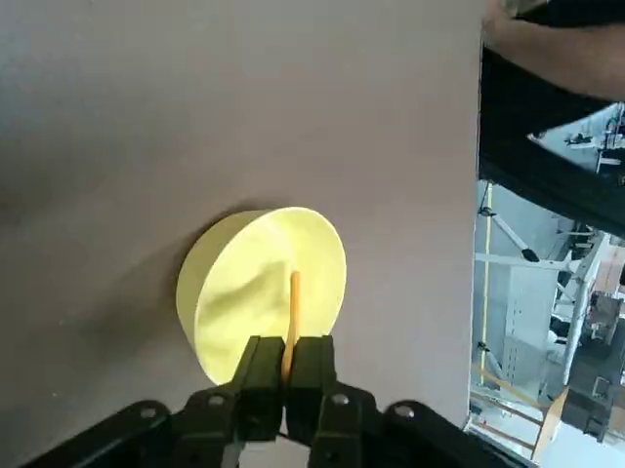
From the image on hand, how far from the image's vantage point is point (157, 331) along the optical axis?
22.5cm

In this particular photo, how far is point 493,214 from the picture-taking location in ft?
7.81

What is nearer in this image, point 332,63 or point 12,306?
point 12,306

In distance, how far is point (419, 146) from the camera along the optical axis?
38.8cm

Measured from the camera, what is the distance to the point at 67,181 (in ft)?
0.57

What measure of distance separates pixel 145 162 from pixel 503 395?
3.29 metres

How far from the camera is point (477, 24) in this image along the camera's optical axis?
0.41 metres

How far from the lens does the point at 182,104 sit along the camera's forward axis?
20.4 cm

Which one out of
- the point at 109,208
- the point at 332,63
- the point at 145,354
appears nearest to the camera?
the point at 109,208

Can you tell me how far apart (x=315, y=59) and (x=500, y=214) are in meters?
2.55

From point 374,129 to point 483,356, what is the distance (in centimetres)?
319.3

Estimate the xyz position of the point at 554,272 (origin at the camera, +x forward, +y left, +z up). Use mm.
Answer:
(1982, -1262, -183)

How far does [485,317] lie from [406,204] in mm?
2774

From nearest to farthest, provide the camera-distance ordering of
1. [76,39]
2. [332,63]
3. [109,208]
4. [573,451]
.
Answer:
1. [76,39]
2. [109,208]
3. [332,63]
4. [573,451]

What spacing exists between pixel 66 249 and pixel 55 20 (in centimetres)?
10.0

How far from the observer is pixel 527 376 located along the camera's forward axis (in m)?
2.47

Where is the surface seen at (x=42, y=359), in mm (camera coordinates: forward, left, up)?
(184, 134, -60)

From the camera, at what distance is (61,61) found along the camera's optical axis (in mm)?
162

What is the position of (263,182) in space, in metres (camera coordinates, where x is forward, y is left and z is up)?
(0.256, 0.035, 0.037)

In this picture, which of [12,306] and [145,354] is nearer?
[12,306]

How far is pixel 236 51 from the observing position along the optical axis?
8.66 inches

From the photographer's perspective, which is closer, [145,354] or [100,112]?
[100,112]

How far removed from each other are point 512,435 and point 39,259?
11.613 ft
